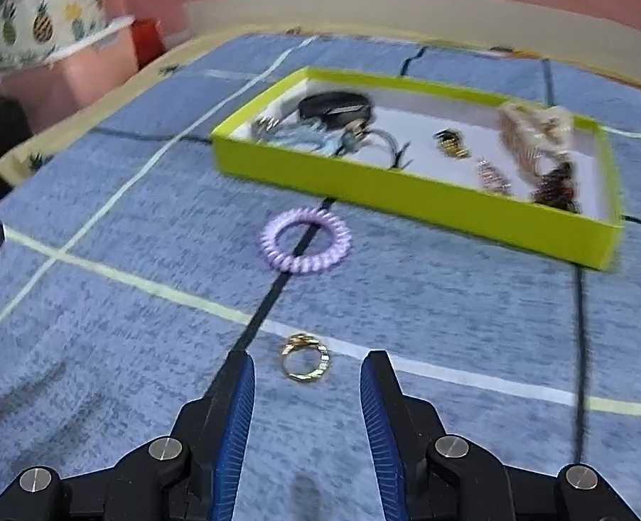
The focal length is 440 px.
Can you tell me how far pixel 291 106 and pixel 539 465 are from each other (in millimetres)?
347

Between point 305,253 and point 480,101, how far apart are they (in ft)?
0.70

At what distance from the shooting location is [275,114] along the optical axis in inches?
14.52

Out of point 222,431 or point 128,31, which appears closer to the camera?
point 222,431

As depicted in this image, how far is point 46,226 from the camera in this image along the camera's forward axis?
0.956 feet

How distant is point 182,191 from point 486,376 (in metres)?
0.24

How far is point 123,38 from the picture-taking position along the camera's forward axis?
1305mm

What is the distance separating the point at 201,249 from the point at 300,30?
1432 millimetres

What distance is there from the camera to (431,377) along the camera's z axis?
0.616 ft

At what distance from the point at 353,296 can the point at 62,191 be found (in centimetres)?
27.0

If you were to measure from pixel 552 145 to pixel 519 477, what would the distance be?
25.6cm

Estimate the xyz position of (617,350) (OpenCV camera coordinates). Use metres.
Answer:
(0.154, 0.047, 0.185)

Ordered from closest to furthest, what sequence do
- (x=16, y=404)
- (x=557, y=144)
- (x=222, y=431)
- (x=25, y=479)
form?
(x=25, y=479)
(x=222, y=431)
(x=16, y=404)
(x=557, y=144)

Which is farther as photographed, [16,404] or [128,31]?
[128,31]

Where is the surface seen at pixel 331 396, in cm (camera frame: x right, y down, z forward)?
(0.5, 5.9, 18.4)

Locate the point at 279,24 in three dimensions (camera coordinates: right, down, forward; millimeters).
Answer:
(-148, -889, 1478)

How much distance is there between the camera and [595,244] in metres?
0.21

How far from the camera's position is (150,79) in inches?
49.14

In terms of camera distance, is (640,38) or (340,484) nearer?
(340,484)

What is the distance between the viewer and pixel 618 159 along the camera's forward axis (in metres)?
0.32

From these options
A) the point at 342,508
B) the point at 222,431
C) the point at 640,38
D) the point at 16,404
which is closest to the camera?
the point at 222,431

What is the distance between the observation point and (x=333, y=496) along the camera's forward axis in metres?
0.15

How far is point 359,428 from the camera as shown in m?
0.17
